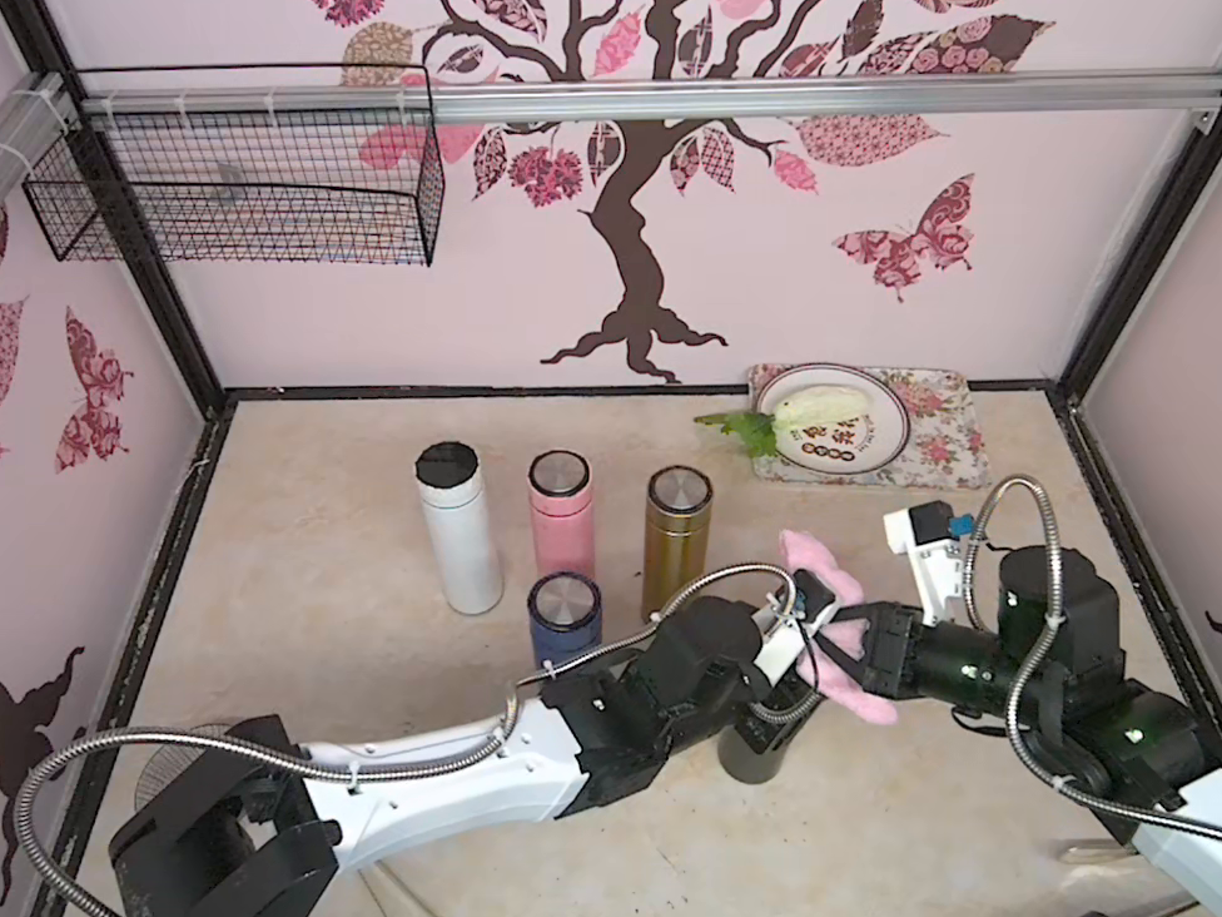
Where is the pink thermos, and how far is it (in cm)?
(560, 479), 86.2 cm
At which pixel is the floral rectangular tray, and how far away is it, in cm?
(943, 447), 117.5 cm
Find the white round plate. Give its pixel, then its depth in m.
(889, 411), 1.185 m
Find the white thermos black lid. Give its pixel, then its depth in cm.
(448, 479), 84.8 cm
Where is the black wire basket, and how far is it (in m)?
(314, 164), 0.960 m
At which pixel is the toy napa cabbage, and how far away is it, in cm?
(833, 424), 117.8 cm
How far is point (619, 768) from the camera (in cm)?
58.6
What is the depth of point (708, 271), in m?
1.16
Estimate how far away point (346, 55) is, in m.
0.93
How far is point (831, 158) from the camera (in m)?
1.03
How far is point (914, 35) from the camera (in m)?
0.92
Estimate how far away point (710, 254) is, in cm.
113.9
